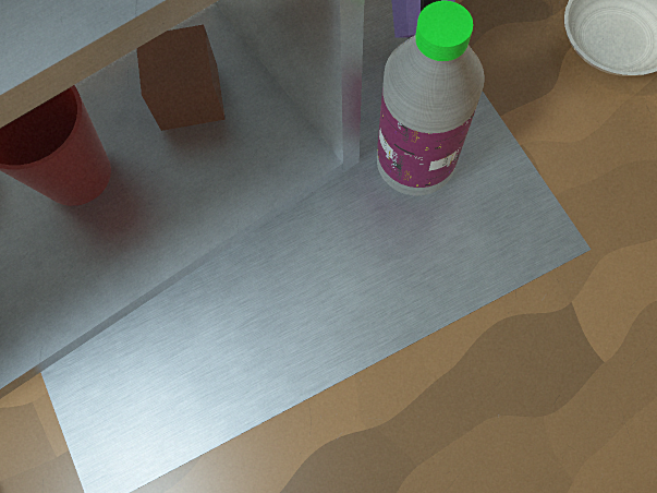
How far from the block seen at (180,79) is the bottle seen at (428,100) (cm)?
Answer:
18.5 cm
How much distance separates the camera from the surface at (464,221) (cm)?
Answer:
48.8 cm
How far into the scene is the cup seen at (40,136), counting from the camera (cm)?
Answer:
47.7 cm
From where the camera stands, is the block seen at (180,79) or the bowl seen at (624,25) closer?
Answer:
the block
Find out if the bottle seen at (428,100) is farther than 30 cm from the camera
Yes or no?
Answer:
yes
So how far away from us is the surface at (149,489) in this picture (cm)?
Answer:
43.5 cm
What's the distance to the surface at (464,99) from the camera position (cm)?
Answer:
38.5 cm
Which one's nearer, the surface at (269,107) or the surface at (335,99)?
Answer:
the surface at (335,99)
